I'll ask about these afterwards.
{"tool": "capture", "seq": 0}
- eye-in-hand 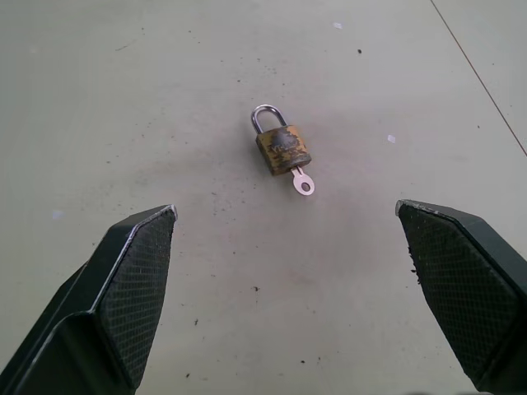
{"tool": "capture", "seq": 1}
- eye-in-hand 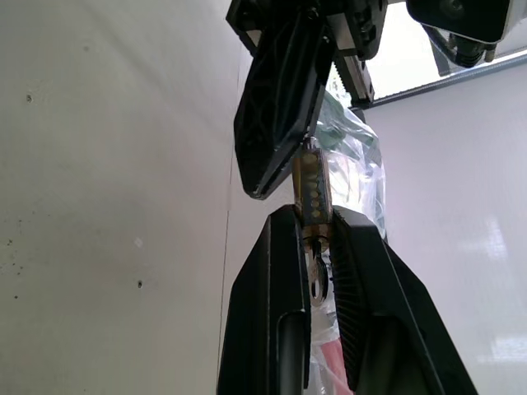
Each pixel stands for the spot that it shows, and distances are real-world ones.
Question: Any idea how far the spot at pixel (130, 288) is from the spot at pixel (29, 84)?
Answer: 0.122 metres

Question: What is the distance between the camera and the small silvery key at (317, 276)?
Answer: 0.091 metres

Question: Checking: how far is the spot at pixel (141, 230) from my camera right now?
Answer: 0.210 metres

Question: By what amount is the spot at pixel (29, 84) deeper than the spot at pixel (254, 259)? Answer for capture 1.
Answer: 0.088 metres

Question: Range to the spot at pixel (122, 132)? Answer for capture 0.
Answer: 0.170 metres

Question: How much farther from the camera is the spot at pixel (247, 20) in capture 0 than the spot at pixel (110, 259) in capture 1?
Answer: 0.036 metres

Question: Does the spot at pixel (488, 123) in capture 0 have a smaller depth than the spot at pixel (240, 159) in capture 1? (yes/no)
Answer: no

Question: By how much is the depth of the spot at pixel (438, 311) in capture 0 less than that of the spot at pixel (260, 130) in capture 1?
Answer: 0.024 metres

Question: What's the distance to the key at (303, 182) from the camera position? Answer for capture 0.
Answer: 0.175 metres

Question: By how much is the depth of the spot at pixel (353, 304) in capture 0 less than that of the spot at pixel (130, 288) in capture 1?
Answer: 0.040 metres

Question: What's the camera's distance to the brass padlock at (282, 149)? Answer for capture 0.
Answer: 0.174 metres

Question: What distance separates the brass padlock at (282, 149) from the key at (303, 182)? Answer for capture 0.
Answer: 0.021 metres

